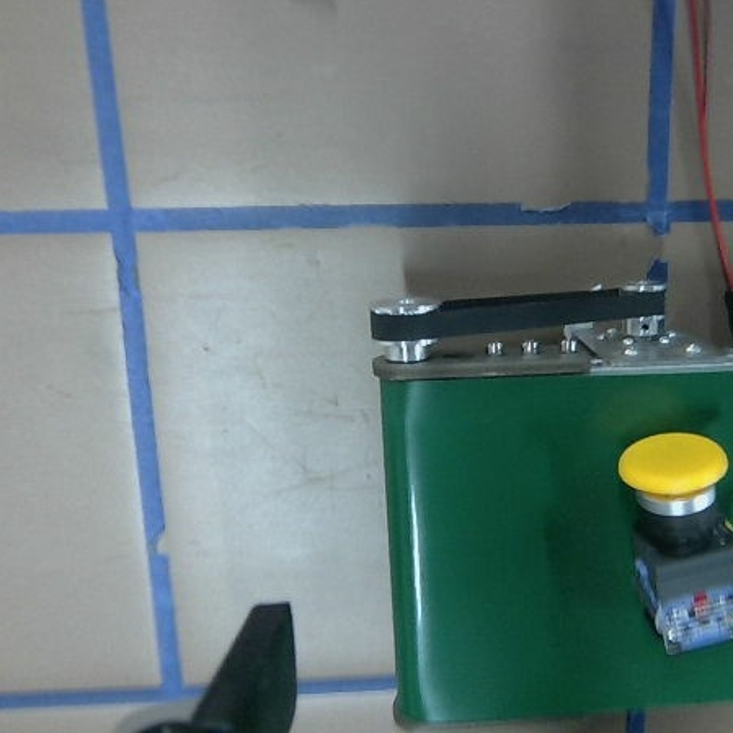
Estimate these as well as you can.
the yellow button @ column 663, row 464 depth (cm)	28
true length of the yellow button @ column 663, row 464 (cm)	4
